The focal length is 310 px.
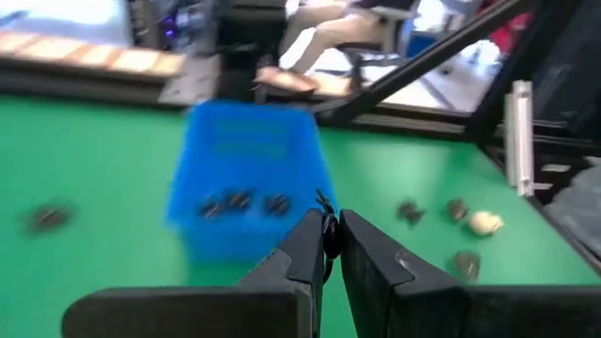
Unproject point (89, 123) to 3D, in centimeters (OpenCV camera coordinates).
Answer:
(-22.8, -5.1, 32.0)

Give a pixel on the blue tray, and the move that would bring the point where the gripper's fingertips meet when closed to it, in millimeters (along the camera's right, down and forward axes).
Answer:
(249, 178), offset (-63, -12, 190)

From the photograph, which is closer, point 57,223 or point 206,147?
point 57,223

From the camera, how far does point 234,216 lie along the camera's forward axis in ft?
0.858

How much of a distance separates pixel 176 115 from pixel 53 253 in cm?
20.0

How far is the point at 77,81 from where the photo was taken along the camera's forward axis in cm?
35.2

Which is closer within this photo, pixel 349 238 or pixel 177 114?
pixel 349 238

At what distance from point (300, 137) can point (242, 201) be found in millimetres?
86

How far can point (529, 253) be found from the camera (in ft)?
0.996

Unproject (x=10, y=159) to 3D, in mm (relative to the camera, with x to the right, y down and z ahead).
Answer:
(-256, -10, 262)

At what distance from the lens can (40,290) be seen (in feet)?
0.616

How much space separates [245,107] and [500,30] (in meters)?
0.301

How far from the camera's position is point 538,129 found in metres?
0.488

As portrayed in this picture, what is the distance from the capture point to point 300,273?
0.062 meters

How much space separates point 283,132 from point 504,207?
0.274m

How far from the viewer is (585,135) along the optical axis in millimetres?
494

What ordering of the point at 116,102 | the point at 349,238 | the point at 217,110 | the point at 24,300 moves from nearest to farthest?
the point at 349,238
the point at 24,300
the point at 217,110
the point at 116,102

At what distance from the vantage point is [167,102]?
0.352 meters
